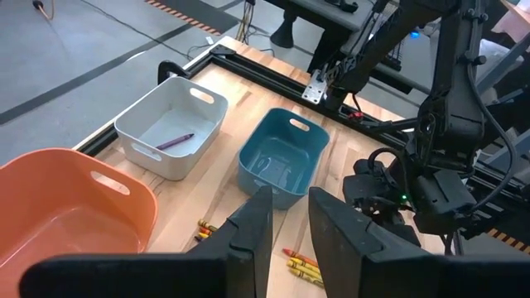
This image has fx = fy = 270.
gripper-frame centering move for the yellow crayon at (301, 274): 4.4cm right / 28.4cm down
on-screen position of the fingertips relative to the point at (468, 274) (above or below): above
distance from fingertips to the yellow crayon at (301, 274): 37.9cm
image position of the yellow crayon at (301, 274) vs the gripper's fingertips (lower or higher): lower
